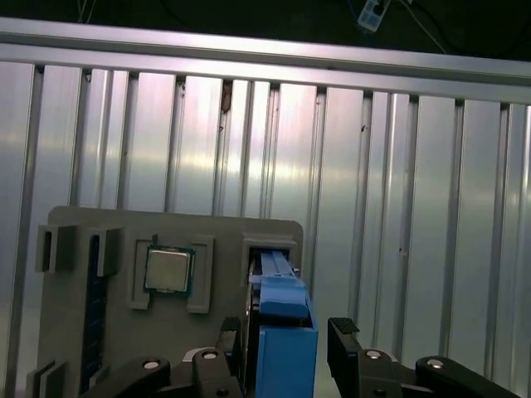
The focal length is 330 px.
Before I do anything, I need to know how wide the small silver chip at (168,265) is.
32 millimetres
